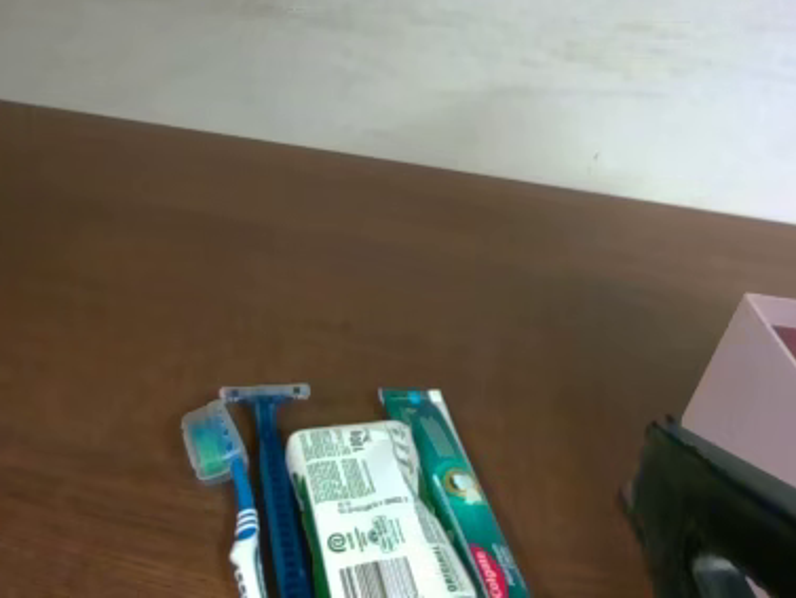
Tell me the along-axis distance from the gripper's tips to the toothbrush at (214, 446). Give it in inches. Something like 6 in.
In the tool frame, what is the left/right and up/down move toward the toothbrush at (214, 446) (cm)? Shift 4 cm to the left and 16 cm down.
